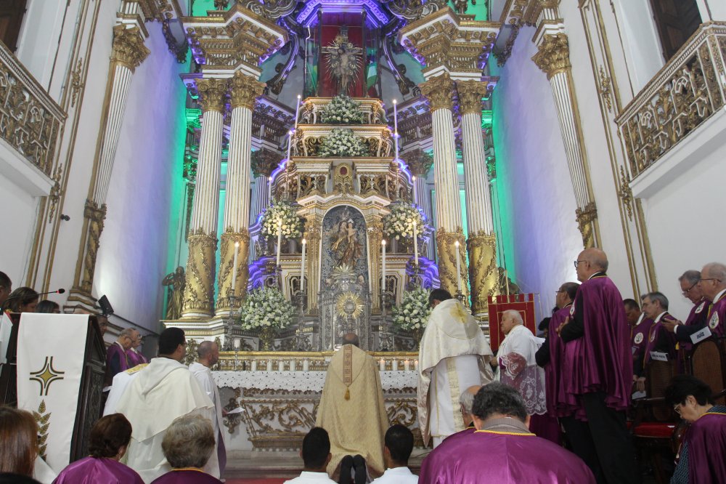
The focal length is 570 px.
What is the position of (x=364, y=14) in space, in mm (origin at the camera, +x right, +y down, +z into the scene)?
(42, -5280, 13211)

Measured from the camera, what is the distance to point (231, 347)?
8.00 meters

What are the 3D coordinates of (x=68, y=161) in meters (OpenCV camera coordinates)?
(-3.95, -1.08, 7.65)

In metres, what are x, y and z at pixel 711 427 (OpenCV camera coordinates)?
(1.97, 1.05, 3.23)

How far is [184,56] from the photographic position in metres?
12.4

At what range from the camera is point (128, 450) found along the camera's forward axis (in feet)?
12.6

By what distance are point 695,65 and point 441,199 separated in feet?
16.1

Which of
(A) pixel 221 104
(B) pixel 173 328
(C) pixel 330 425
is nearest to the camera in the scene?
(B) pixel 173 328

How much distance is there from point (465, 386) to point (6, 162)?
530 centimetres

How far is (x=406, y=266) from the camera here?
31.9 ft

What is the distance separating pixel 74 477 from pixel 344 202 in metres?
7.38

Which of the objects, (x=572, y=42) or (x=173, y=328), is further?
(x=572, y=42)

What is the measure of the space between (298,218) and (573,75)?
16.6ft

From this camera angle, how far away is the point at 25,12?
7.74 metres

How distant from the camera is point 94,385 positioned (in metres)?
4.09

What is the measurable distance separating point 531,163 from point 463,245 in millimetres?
2180

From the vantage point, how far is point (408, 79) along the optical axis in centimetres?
1364

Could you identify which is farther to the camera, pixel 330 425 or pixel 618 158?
pixel 618 158

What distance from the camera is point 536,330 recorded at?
8828 millimetres

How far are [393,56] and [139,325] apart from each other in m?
8.67

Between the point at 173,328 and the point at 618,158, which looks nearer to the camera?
the point at 173,328

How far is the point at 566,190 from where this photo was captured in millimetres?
9133

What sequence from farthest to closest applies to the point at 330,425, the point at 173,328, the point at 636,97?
the point at 636,97, the point at 330,425, the point at 173,328
